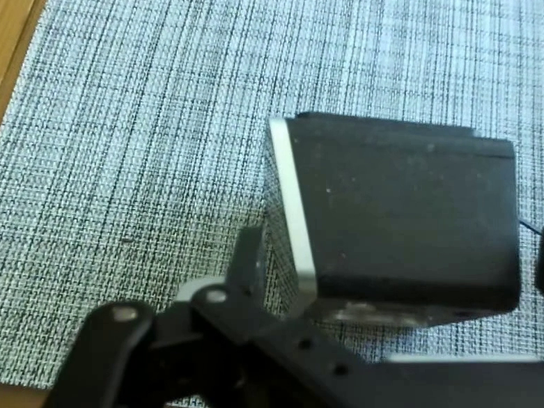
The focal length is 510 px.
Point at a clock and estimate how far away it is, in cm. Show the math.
Position in the image: (407, 214)
Edge pixels: (284, 221), (517, 218)
Size in pixels = sqrt((517 - 284)**2 + (221 - 218)**2) = 233 px
True size ~ 7.6 cm
Distance = focal length * true size / size in pixels = 510 * 7.6 / 233 = 16.6 cm
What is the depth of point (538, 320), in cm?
24.9
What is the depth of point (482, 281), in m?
0.157
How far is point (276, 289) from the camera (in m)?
0.240
